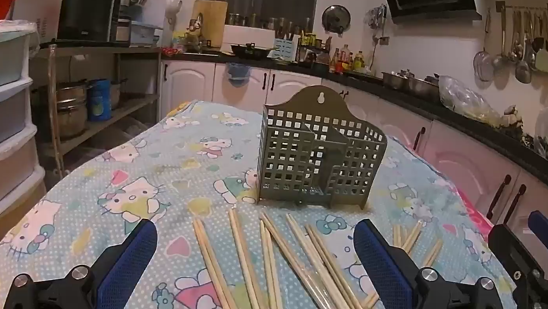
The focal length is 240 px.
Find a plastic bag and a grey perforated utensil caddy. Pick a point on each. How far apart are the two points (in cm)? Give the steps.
Plastic bag: at (451, 97), depth: about 56.1 cm
Grey perforated utensil caddy: at (318, 155), depth: about 32.6 cm
Offset in the image plane: about 57.0 cm
Depth offset = 56.1 - 32.6 = 23.5 cm
Distance = sqrt(offset in the image plane^2 + depth offset^2) = sqrt(57.0^2 + 23.5^2) = 61.7 cm
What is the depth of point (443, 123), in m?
0.605
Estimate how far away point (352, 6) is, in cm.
197.8
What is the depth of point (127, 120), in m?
1.387
